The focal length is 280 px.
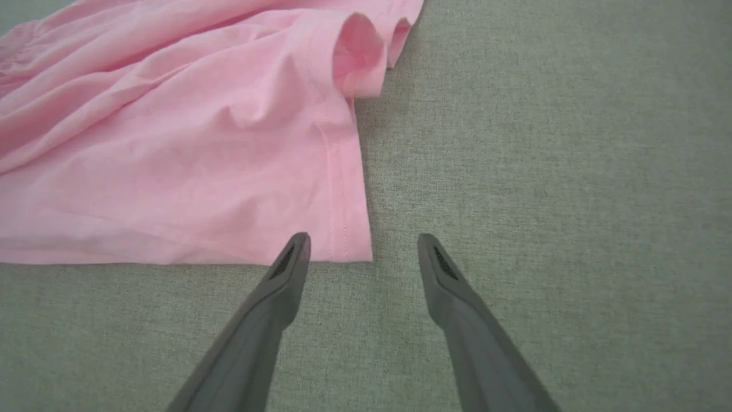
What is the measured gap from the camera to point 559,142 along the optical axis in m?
0.149

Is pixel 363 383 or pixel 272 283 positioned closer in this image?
pixel 272 283

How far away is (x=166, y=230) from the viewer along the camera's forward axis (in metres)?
0.135

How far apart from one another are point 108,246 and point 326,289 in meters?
0.115

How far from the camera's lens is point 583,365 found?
0.392ft

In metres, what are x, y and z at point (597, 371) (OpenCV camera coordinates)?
(0.103, 0.074, 0.118)

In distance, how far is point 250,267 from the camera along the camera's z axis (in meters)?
0.148

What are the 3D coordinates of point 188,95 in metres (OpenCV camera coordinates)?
(-0.095, -0.058, 0.148)

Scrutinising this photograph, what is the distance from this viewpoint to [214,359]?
0.058 m

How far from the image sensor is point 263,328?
6.8 cm

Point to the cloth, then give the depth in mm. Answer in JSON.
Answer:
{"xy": [172, 143], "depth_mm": 139}

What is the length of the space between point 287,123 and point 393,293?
9.9cm

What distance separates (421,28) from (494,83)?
0.065 m

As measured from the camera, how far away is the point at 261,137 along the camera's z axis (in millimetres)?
142

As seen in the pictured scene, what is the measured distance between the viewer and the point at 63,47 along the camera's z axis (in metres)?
0.173

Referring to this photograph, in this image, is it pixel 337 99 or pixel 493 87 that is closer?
pixel 337 99

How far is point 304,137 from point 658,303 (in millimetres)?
187

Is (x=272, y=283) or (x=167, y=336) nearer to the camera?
(x=272, y=283)
